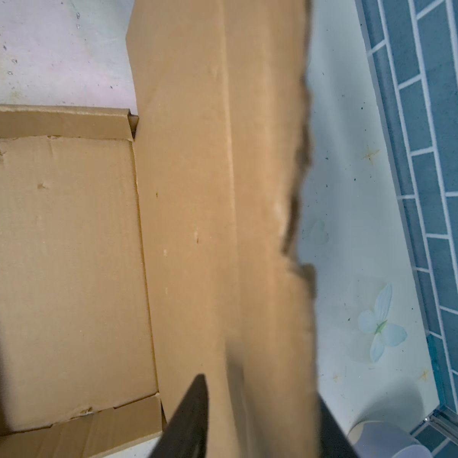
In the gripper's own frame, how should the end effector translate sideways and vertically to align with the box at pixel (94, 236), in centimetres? 15.4 to the left, then 2.9 down
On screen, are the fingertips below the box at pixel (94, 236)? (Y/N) Y
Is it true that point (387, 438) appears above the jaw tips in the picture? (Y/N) N
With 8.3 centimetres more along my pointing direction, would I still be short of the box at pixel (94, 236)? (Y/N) Y
